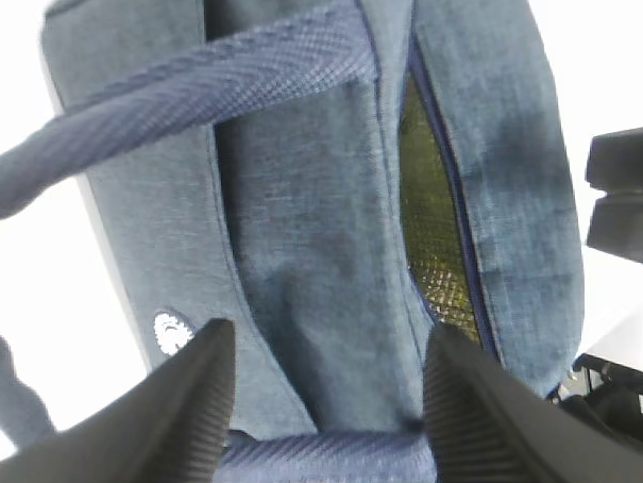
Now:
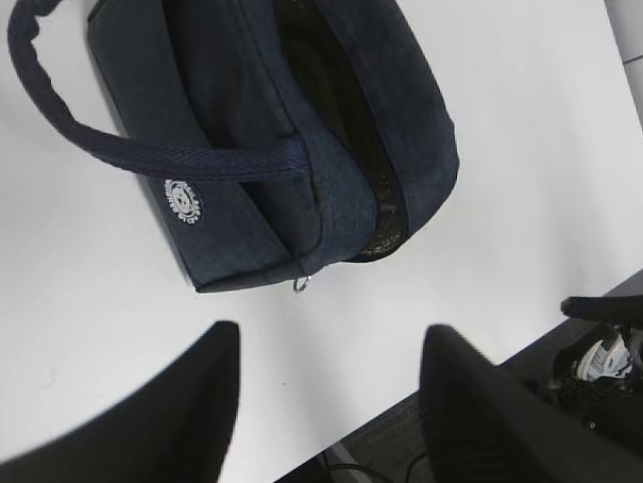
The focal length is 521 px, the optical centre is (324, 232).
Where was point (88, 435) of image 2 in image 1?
on the gripper
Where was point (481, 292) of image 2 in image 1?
hidden
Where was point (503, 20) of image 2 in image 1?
[547, 47]
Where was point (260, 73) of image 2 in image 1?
[394, 330]
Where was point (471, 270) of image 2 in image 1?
hidden
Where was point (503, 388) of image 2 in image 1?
on the gripper
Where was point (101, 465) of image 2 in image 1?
on the gripper
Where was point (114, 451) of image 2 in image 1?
on the gripper
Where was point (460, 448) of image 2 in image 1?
on the gripper
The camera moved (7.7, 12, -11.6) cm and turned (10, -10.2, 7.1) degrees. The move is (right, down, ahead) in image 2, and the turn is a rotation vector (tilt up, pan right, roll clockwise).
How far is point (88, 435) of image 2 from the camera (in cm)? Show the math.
In image 1: it moves with the camera, so can't triangulate
Estimated depth ≈ 7.0 cm
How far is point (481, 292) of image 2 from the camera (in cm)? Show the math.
In image 1: hidden, so can't triangulate
Estimated depth ≈ 54.8 cm
